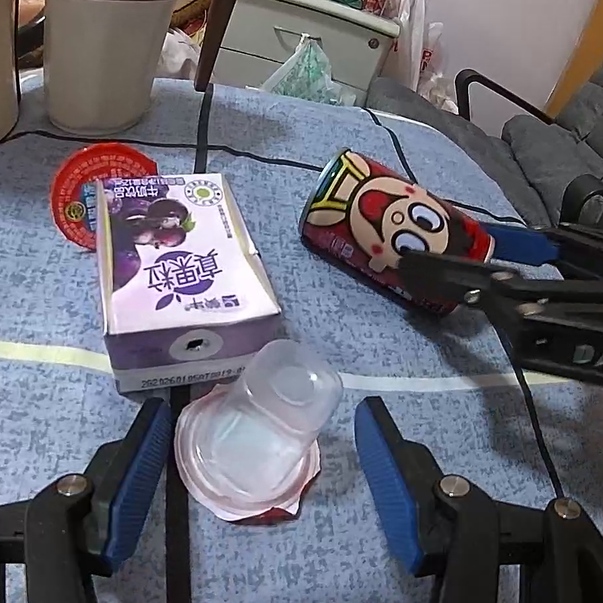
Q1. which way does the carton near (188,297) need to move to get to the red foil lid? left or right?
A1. Left.

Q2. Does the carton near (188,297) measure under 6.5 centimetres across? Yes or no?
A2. Yes.

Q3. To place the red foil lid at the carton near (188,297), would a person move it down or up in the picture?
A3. Down.

